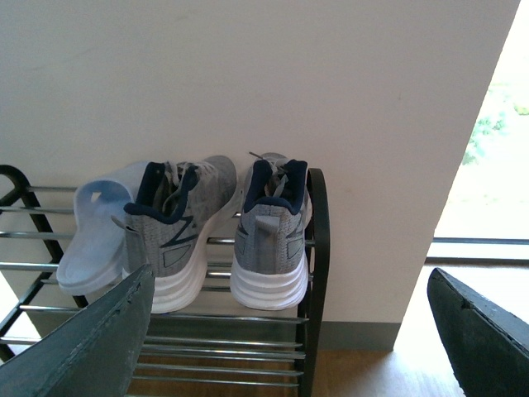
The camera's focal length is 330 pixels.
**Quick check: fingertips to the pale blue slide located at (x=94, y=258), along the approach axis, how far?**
Approximately 22.2 centimetres

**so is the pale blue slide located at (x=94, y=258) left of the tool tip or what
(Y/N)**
Y

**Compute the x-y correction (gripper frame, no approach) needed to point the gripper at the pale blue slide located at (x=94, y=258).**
20.8 centimetres to the left; 17.9 centimetres down

